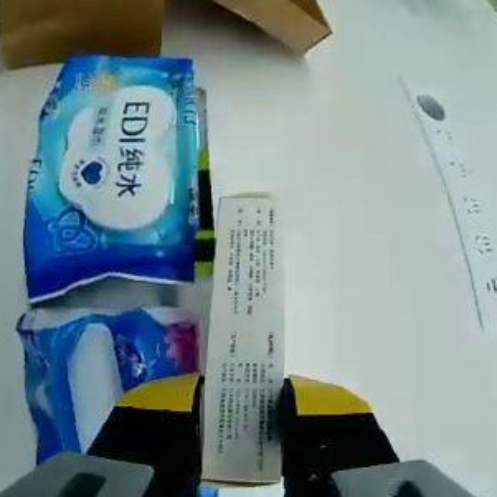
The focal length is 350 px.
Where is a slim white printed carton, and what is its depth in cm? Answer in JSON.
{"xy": [245, 326], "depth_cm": 11.6}
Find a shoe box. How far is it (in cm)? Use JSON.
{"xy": [55, 12], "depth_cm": 22.2}
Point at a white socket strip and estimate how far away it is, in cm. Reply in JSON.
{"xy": [459, 200], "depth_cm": 30.0}
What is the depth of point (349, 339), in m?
0.220
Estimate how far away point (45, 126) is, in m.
0.210
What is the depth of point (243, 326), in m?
0.116
